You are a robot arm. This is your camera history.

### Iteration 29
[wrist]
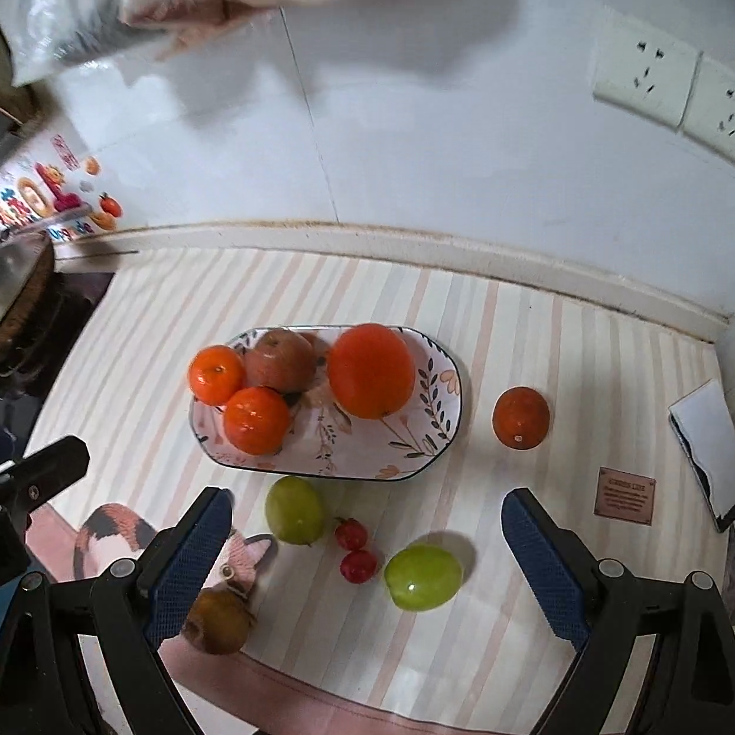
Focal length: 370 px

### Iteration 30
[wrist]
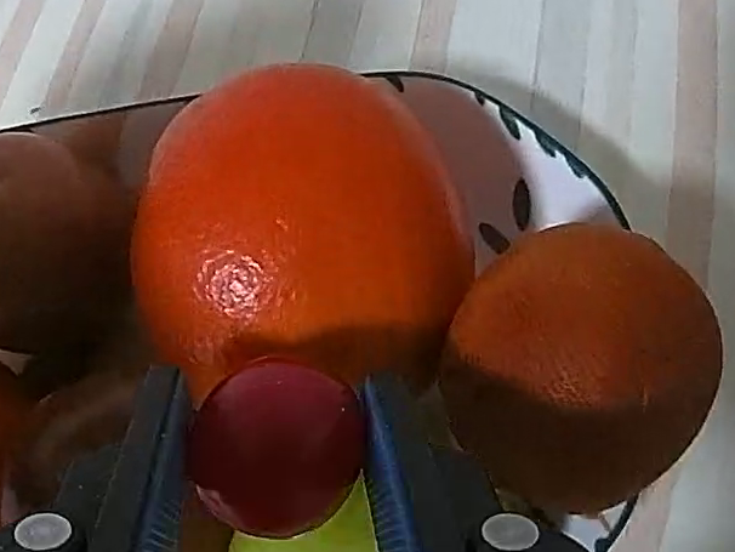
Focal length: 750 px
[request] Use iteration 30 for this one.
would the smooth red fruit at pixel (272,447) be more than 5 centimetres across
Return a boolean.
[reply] False
